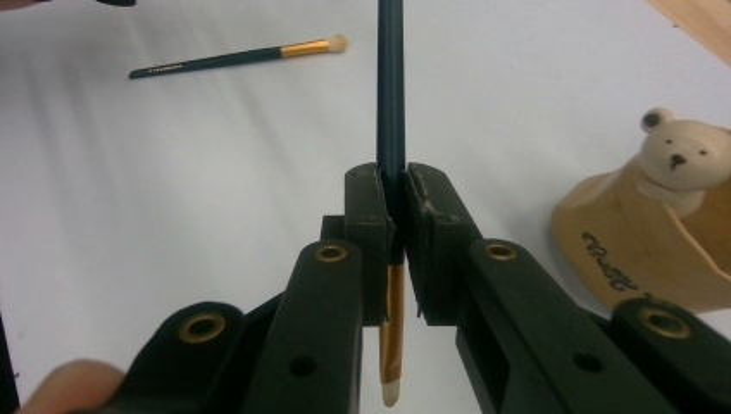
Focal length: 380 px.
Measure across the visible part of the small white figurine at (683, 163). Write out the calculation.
Physical span ≈ 3.7 cm
Edge pixels: (679, 216), (688, 121)
Apparent span = √((688 - 679)² + (216 - 121)²) = 95 px
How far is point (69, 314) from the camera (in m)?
0.20
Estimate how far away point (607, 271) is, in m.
0.18
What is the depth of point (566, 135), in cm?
25.2
